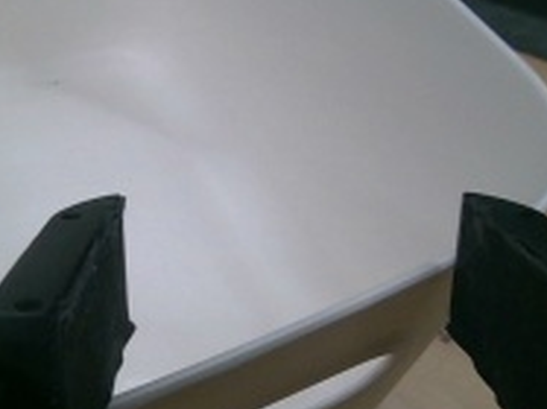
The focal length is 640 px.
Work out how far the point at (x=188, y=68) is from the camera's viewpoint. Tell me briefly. Somewhere near 306 mm.
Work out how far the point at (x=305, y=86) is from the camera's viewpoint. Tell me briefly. Somewhere near 244 mm.
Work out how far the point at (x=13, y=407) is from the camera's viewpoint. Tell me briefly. Somewhere near 67 mm.
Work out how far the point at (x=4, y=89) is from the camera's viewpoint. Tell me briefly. Somewhere near 303 mm.
